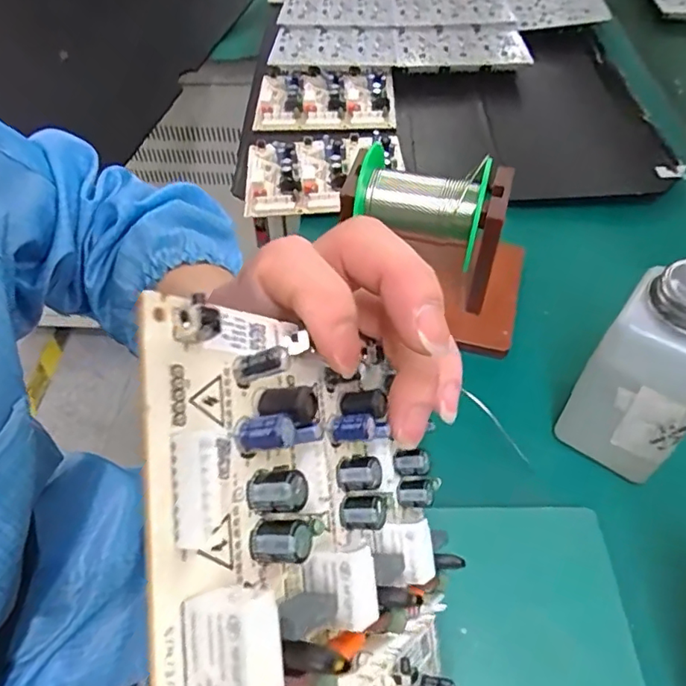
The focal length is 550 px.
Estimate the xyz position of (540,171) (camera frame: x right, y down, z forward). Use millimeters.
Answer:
(206, -178, 571)

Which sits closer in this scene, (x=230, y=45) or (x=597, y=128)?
(x=597, y=128)

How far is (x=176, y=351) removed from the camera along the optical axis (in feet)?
0.39

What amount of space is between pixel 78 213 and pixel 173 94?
1.388 feet

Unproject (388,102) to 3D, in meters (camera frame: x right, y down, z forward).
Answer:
(0.044, -0.232, 0.529)

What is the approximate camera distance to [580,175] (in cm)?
53.7

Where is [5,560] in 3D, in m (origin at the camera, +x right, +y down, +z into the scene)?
(-0.186, 0.120, 0.302)

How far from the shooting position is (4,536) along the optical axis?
0.983 ft

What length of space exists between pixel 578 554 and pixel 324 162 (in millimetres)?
358

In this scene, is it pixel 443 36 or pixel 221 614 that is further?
pixel 443 36

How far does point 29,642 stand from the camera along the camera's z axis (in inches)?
13.77

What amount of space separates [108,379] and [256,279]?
120.6 centimetres

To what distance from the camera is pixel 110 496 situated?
1.430 ft

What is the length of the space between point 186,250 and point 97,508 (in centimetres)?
23.2

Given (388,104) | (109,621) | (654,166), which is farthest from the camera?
(388,104)

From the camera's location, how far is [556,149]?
56.1 cm

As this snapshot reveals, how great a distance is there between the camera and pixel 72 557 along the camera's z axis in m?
0.40

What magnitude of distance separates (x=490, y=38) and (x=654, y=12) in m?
0.26

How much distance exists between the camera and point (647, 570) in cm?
28.2

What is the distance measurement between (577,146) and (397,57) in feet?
0.67

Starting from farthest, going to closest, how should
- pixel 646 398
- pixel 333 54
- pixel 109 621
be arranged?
1. pixel 333 54
2. pixel 109 621
3. pixel 646 398

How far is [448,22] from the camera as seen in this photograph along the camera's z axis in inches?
24.39

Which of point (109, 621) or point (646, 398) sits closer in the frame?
point (646, 398)
